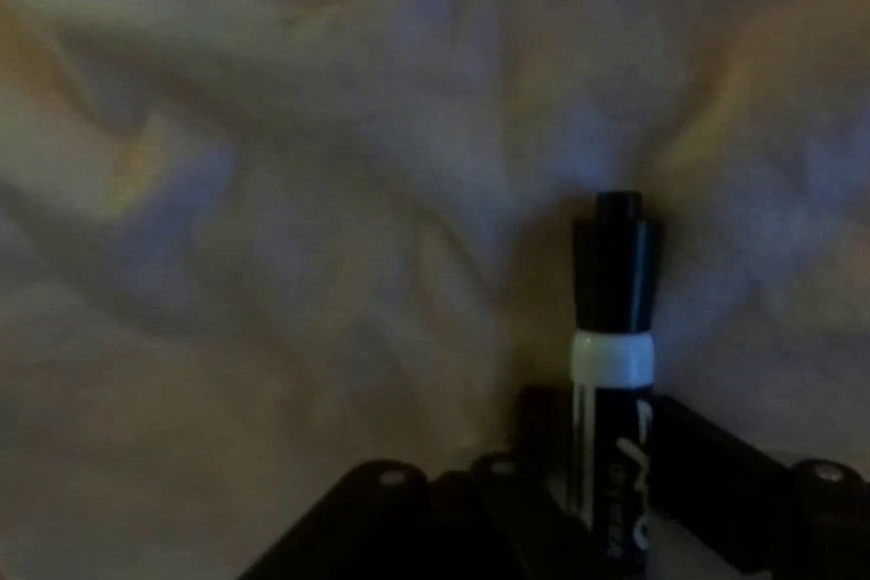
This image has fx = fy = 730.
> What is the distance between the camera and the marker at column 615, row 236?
Estimated at 14 centimetres.
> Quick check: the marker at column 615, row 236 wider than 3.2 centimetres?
No.
